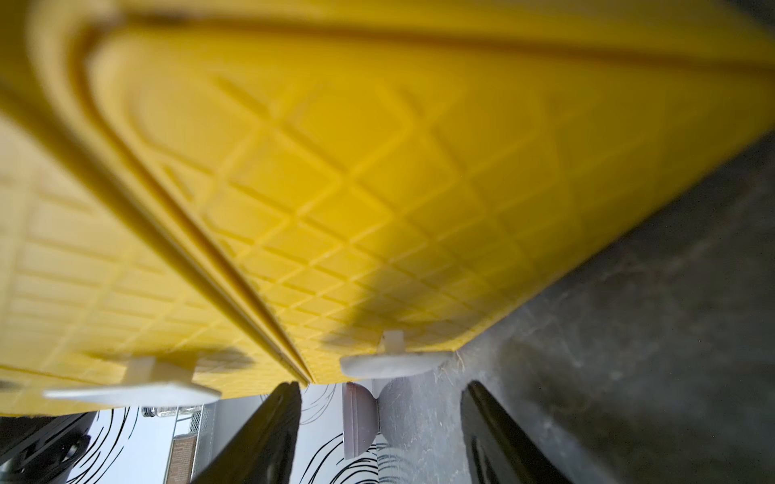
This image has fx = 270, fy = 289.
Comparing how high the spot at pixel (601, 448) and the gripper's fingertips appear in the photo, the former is lower.
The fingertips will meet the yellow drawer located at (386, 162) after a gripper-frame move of 0 mm to the right, 80 mm up and 22 mm back.
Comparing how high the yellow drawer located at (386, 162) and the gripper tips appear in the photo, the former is higher.
